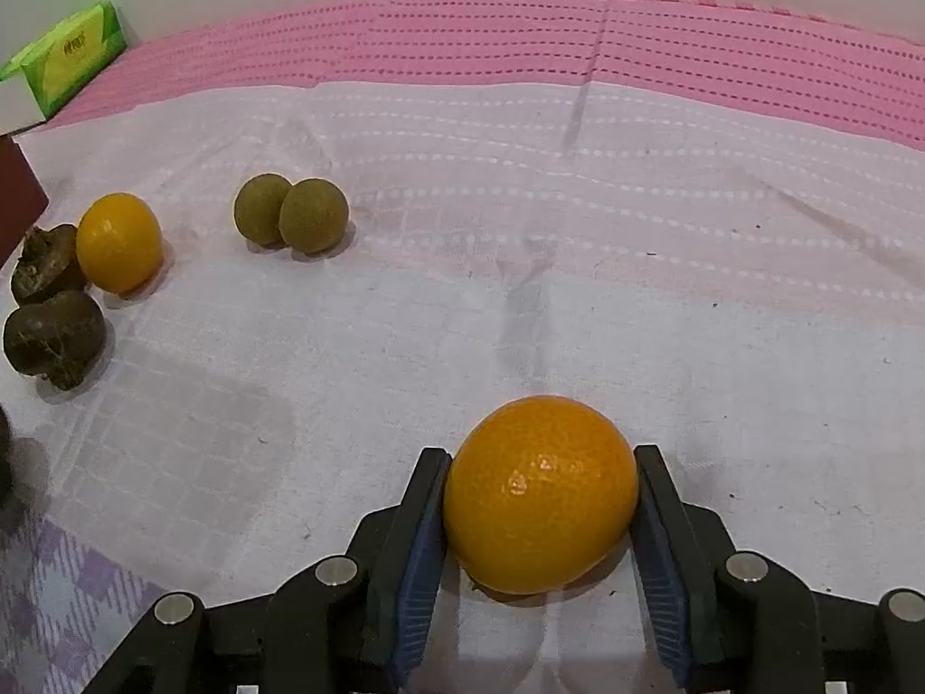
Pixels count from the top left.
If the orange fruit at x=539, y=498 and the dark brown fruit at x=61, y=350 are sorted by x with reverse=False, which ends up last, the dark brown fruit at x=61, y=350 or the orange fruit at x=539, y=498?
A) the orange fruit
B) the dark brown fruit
A)
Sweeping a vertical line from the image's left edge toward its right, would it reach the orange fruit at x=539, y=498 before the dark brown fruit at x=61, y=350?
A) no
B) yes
A)
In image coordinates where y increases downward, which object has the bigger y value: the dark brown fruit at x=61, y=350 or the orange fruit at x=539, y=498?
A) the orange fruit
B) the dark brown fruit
A)
